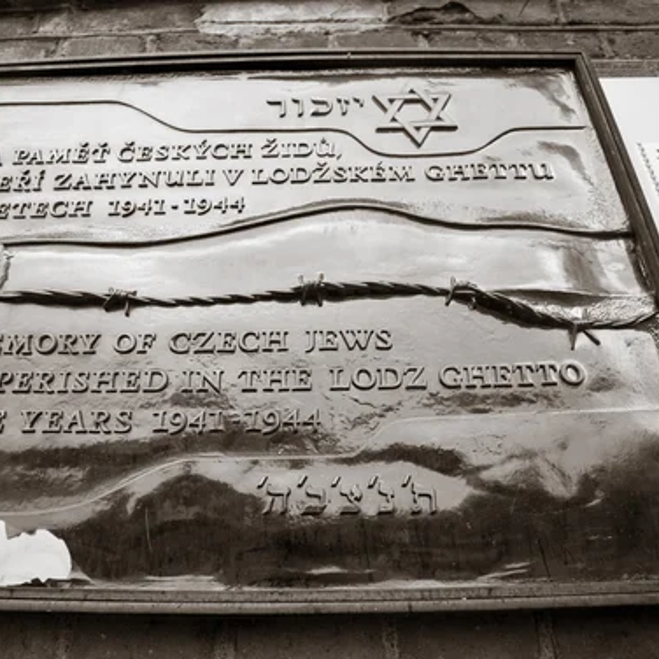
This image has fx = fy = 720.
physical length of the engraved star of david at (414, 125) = 9.6 cm
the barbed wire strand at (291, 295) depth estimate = 66.3 cm
